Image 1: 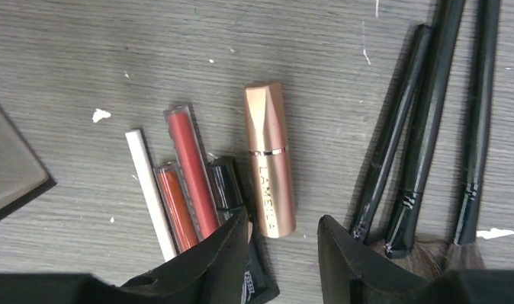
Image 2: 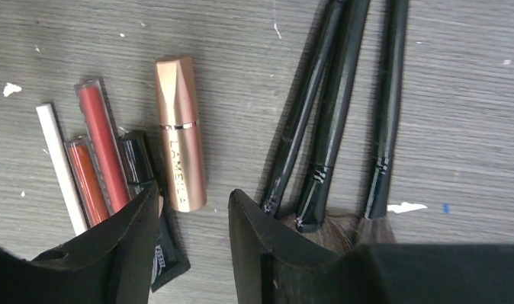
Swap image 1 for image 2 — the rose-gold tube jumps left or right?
Left
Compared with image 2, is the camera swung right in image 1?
No
